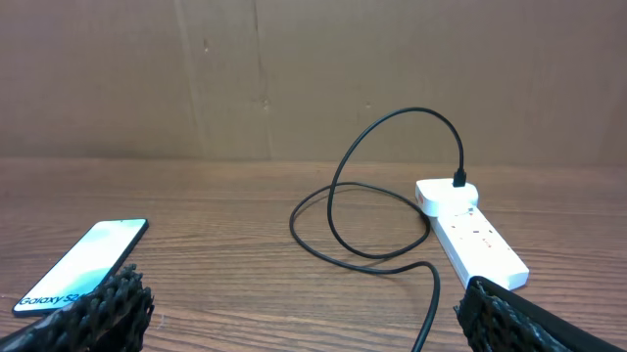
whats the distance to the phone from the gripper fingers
39.1 centimetres.
